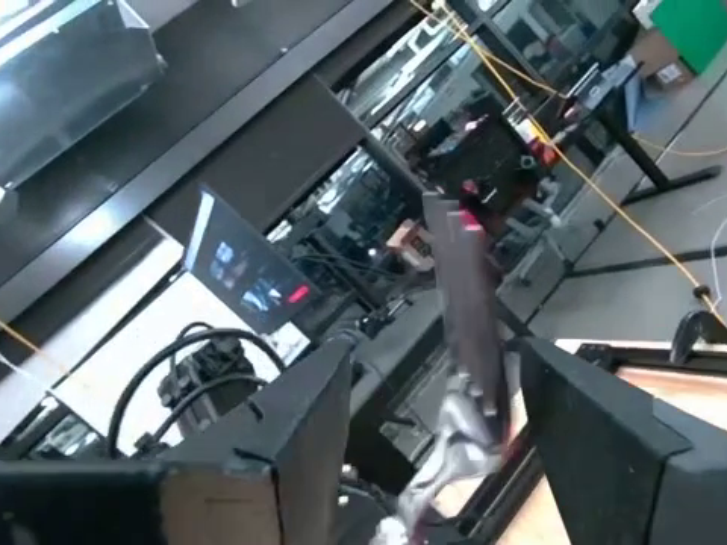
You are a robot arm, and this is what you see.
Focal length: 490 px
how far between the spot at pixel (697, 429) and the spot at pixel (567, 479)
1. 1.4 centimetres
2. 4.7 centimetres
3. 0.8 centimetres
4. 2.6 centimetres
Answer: 4. 2.6 centimetres
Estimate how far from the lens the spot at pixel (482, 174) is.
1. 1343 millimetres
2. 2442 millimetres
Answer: 2. 2442 millimetres
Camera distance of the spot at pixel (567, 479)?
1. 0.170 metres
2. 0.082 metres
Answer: 2. 0.082 metres
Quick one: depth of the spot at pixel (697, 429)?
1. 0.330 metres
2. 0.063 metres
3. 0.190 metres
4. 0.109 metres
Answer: 2. 0.063 metres
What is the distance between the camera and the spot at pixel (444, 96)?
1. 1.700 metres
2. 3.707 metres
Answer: 2. 3.707 metres
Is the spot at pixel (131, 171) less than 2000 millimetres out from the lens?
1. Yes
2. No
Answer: 2. No
